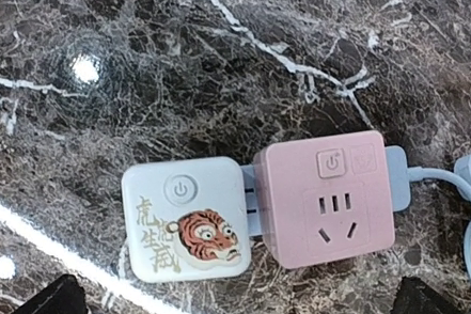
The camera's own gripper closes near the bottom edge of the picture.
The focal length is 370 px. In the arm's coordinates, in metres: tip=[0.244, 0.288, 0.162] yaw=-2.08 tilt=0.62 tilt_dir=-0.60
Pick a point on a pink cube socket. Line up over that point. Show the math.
Pink cube socket: at (327, 200)
Going straight down, the gripper lands at: (232, 257)
Gap right in the picture ~ 0.043 m
Gap up in the picture ~ 0.025 m
Picture right, in the arm's axes = (cos(yaw), sin(yaw)) = (cos(-2.08), sin(-2.08)) = (-0.487, -0.873)
Picture up, in the arm's axes = (-sin(yaw), cos(yaw)) = (0.873, -0.487)
Move = gap right * picture right + gap up * picture up = 0.043 * (-0.487, -0.873) + 0.025 * (0.873, -0.487) = (0.001, -0.050) m
Target = tip + move = (0.244, 0.288) + (0.001, -0.050) = (0.245, 0.238) m
Length of the move = sqrt(0.001**2 + (-0.050)**2) = 0.050 m
Already lined up (within 0.02 m)? 0.050 >= 0.02, so no
